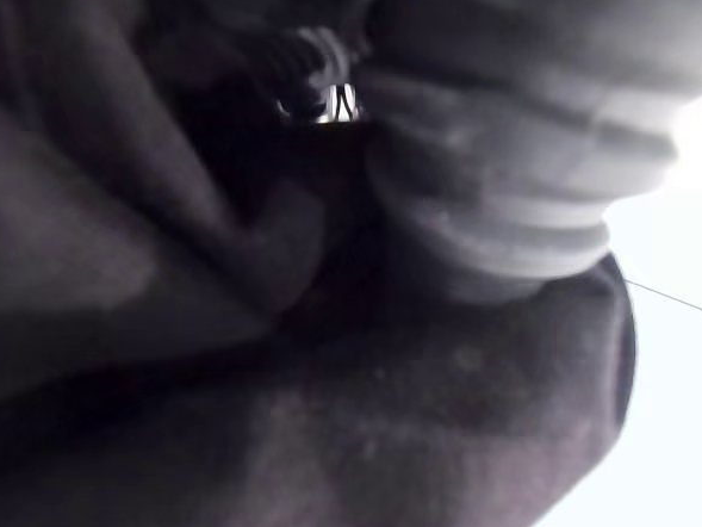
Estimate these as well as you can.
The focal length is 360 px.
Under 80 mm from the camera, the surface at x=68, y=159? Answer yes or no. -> Yes.
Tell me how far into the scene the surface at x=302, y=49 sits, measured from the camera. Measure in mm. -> Approximately 115 mm.
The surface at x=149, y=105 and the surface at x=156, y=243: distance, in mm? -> Approximately 25 mm.
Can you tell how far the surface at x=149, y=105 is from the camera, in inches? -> Approximately 2.6 in.
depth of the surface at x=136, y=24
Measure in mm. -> Approximately 82 mm.
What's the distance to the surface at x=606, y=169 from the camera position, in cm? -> Approximately 6.1 cm.
